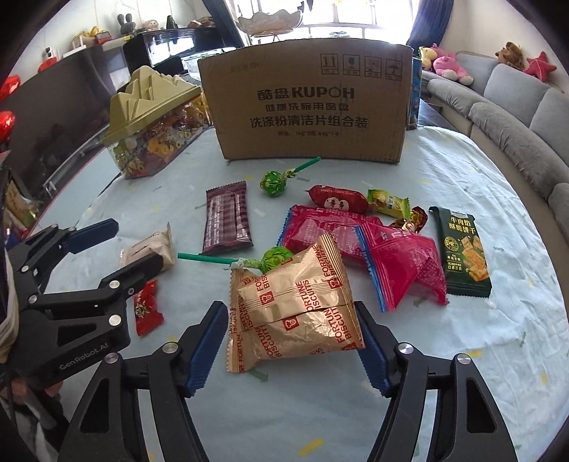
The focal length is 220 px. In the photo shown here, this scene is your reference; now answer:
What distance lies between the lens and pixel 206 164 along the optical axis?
0.283 metres

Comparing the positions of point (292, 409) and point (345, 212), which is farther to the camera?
point (345, 212)

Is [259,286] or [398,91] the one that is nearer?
[259,286]

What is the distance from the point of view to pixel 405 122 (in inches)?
7.32

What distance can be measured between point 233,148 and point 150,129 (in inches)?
6.18

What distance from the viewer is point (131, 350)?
124 millimetres

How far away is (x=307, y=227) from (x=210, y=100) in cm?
19.4

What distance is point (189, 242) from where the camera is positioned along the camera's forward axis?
189 mm

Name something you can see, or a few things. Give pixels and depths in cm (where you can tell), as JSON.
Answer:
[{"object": "grey sofa", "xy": [516, 117]}, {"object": "brown cardboard box", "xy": [306, 107], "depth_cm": 20.0}, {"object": "dark cabinet", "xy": [53, 107]}, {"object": "dark green biscuit pack", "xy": [462, 252], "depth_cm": 13.4}]

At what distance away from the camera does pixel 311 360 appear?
115mm

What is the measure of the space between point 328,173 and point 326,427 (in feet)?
0.759

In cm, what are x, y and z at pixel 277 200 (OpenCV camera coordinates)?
(-0.9, -4.3, 21.0)

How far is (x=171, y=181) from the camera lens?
10.68 inches

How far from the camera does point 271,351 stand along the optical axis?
0.320 ft

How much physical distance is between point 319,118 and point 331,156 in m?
0.052

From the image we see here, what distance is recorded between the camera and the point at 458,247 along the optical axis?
0.454ft

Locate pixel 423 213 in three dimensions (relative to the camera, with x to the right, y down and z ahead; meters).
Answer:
(0.111, -0.026, 0.153)

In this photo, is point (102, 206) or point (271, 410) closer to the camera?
point (271, 410)
